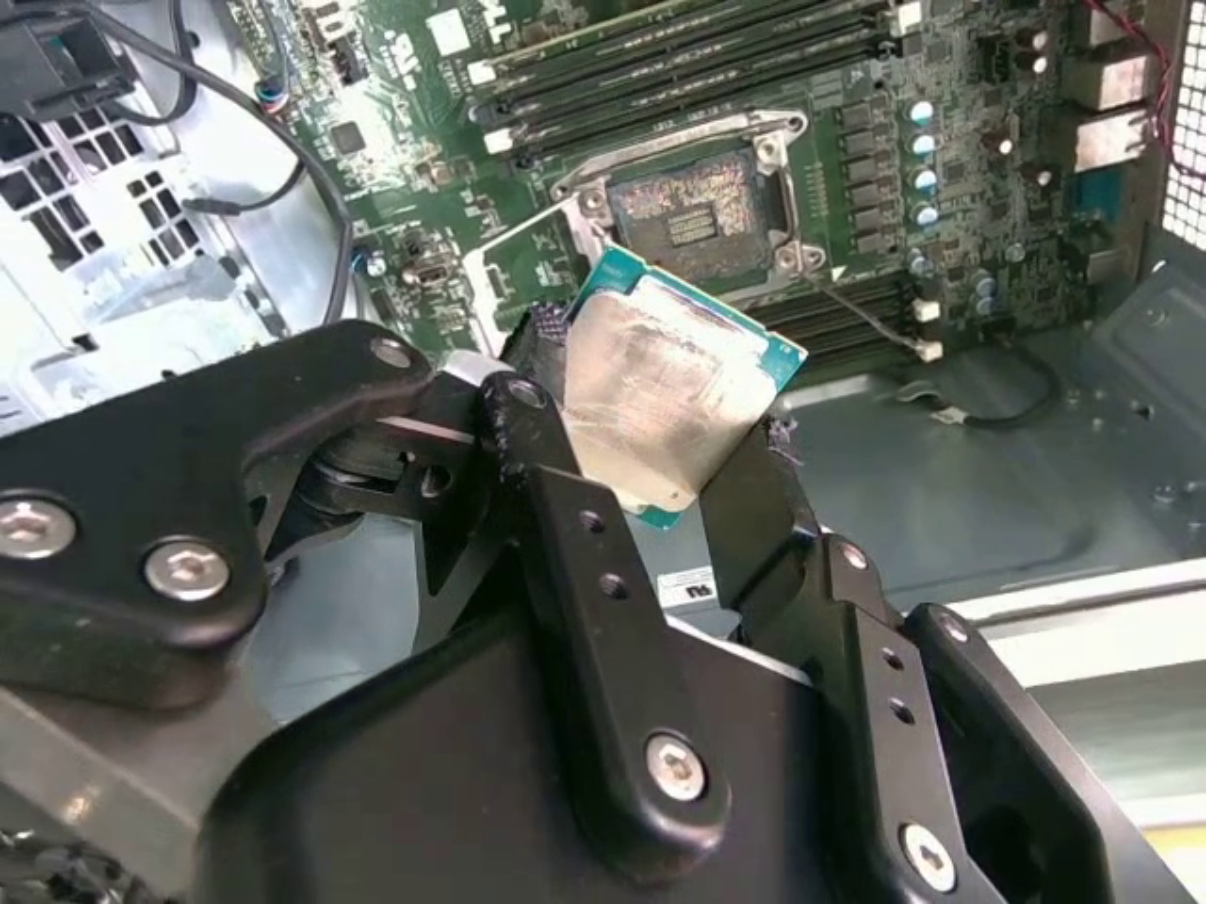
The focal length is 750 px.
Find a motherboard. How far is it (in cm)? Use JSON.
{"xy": [914, 159], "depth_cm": 29.0}
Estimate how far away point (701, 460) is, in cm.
15.5
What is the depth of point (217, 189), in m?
0.316
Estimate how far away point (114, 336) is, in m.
0.253
